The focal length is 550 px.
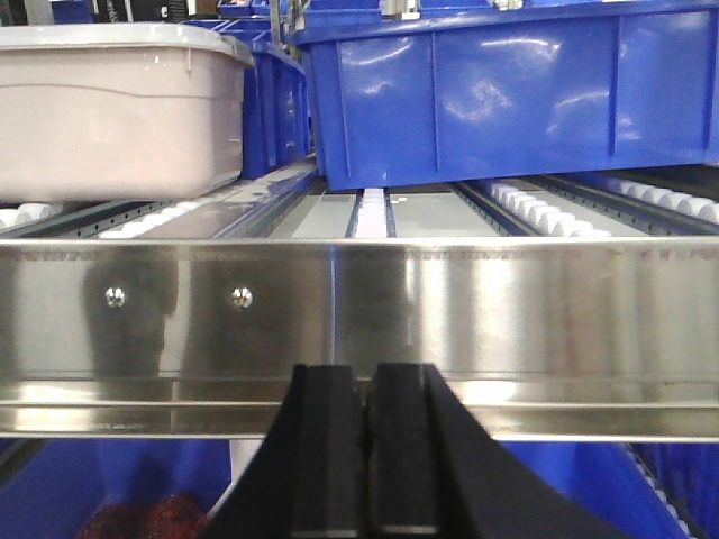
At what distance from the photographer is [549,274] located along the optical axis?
0.240m

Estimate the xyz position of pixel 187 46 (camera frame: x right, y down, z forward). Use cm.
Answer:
(-14.9, -17.7, 48.6)

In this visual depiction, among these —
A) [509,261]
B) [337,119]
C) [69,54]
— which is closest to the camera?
[509,261]

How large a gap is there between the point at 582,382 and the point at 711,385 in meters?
0.057

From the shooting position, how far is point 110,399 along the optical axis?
25.8 centimetres

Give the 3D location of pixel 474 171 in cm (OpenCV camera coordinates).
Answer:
(13.0, -9.0, 62.5)

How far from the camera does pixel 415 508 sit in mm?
75

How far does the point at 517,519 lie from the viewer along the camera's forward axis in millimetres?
65

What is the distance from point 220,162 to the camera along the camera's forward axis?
1.930ft

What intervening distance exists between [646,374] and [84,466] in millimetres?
877

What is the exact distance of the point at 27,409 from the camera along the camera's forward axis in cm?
26.2

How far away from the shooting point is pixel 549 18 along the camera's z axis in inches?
21.87

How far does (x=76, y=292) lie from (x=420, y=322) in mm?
152

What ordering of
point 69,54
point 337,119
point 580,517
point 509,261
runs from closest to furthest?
point 580,517
point 509,261
point 69,54
point 337,119

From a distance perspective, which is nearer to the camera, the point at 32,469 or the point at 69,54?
the point at 69,54

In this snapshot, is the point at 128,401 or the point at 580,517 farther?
the point at 128,401

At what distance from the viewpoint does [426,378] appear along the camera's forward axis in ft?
0.353

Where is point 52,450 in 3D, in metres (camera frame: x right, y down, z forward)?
(-0.439, 0.287, 0.805)

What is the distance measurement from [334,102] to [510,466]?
564mm

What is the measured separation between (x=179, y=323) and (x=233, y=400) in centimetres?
4.3

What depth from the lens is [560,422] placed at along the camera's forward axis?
256 millimetres

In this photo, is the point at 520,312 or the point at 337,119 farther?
the point at 337,119

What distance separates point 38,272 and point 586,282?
0.238m
